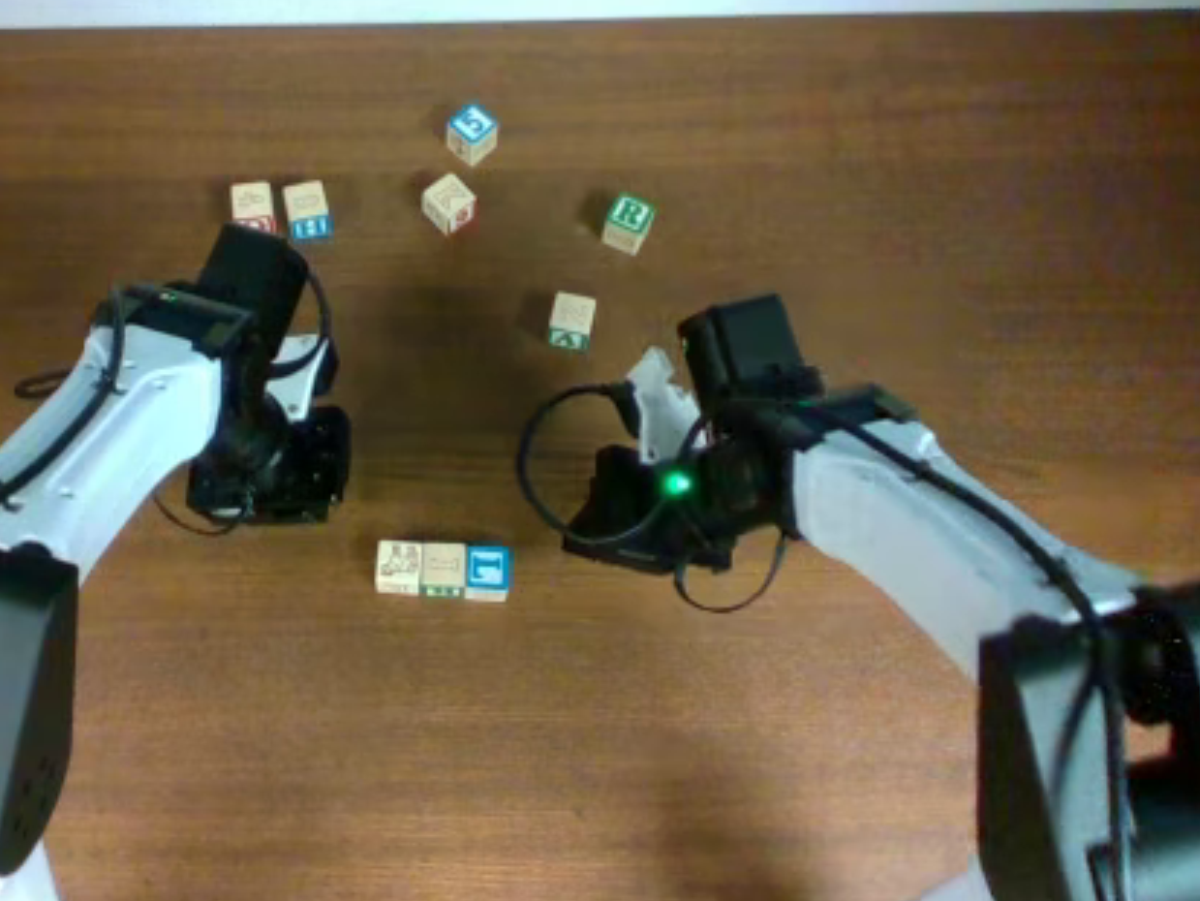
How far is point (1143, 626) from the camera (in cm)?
48.7
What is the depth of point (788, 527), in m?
0.668
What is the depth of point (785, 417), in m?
0.667
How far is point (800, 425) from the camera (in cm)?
65.5
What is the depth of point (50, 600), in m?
0.463
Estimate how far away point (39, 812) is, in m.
0.508
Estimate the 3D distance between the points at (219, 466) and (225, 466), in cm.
0.4
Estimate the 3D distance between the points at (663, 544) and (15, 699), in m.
0.449
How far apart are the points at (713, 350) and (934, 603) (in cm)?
23.6
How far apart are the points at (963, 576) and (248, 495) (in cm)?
42.0
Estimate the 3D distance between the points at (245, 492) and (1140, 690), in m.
0.481
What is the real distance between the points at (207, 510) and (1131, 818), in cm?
52.4
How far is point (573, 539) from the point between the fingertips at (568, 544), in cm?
1.4
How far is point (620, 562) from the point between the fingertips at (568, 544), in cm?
8.7
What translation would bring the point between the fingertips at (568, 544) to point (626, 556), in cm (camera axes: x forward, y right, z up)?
-9.6, 2.4, 0.2
